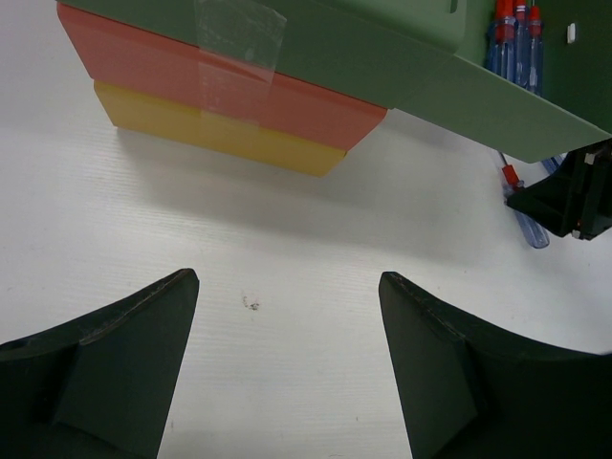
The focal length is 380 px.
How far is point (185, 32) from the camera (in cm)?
19.0
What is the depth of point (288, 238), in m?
0.355
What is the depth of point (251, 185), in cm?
35.4
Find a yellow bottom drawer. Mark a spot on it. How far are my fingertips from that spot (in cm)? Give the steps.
Where the fingertips would meet: at (288, 278), depth ≈ 14.9 cm
Yellow bottom drawer: at (132, 110), depth ≈ 28.4 cm
Forward = object depth − fingertip depth = 28.4 − 14.9 = 13.5 cm
Right of the fingertips ≈ -12.4 cm
Down from the fingertips ≈ -11.3 cm
Total distance = √(forward² + right² + down²) = √(13.5² + (-12.4)² + (-11.3)²) = 21.5 cm
